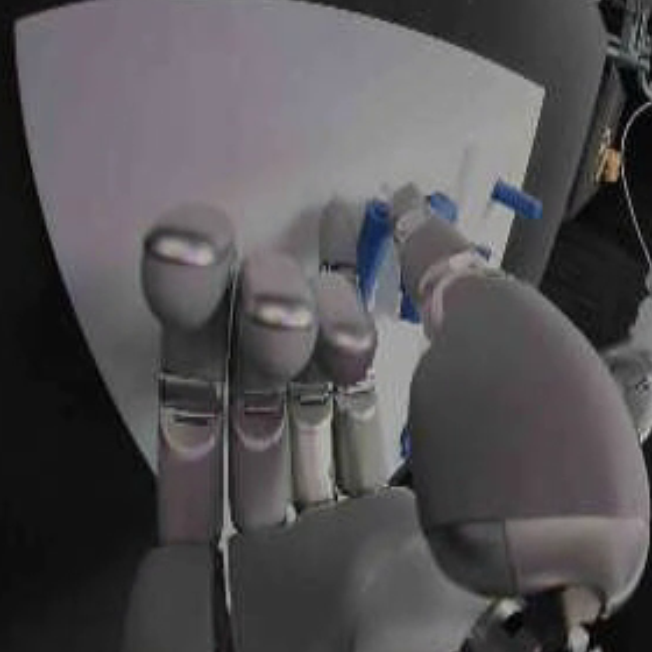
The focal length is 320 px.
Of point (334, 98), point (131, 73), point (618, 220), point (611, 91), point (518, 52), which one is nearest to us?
point (131, 73)

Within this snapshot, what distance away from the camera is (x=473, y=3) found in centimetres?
13.8

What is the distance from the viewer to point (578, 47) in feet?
0.871

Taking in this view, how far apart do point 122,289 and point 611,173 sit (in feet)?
7.358

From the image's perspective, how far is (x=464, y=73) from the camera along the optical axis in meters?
0.160

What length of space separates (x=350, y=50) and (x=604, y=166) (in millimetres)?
2109

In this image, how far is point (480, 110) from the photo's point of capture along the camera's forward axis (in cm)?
18.5

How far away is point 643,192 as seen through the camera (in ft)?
5.425

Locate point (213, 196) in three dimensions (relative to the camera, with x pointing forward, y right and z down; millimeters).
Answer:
(112, -43, -38)

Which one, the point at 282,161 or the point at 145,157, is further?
the point at 282,161

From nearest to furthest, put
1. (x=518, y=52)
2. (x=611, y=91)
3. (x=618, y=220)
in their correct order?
(x=518, y=52)
(x=611, y=91)
(x=618, y=220)

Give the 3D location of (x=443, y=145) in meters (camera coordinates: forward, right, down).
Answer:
(0.177, 0.072, -0.093)

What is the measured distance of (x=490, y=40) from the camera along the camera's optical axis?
16.2 cm

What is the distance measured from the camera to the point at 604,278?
1.756 meters

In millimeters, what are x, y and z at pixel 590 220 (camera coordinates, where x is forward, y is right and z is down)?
(2221, 2483, -811)

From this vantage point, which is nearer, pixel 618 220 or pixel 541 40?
pixel 541 40

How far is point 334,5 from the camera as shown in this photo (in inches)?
3.94

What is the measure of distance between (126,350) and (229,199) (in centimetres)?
6.3

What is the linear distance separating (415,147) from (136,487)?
8.45 inches

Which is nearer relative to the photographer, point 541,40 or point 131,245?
point 131,245

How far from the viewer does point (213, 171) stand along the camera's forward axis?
10.7 centimetres

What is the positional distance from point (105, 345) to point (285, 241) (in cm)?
8.3

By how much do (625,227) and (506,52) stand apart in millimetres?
3130
